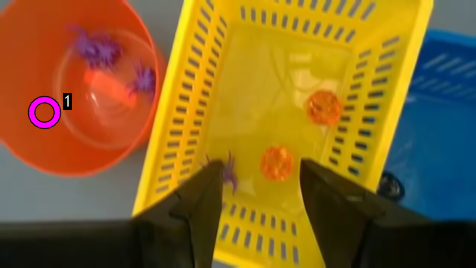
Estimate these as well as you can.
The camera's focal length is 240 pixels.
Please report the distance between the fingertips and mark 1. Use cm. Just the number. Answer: 17.5
